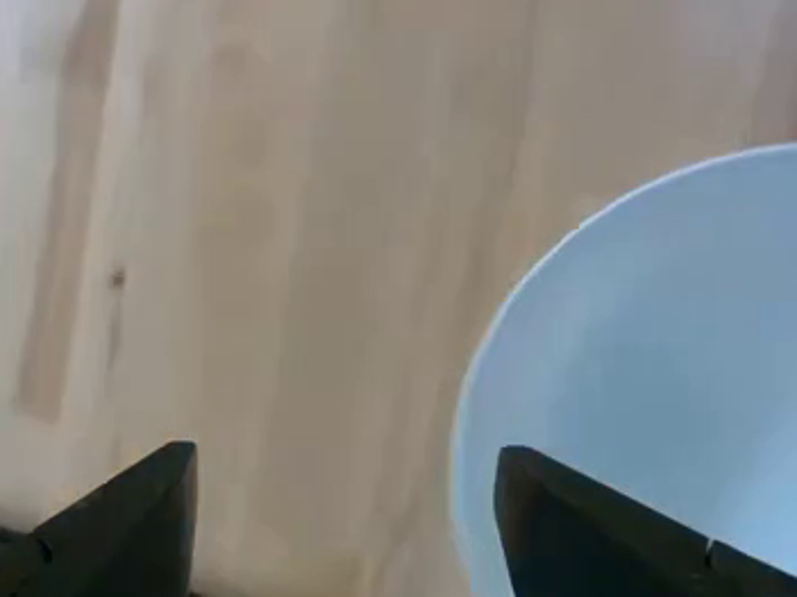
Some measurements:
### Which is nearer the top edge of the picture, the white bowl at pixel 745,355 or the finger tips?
The white bowl at pixel 745,355 is closer to the top edge than the finger tips.

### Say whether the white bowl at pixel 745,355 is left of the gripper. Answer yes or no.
No.

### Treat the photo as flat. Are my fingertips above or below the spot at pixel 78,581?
In the photo, the fingertips are above the spot at pixel 78,581.

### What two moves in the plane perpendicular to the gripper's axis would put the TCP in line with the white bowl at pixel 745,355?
Go 126 millimetres to the right and 21 millimetres down.

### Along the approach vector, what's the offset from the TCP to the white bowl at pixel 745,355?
Close to 111 millimetres.

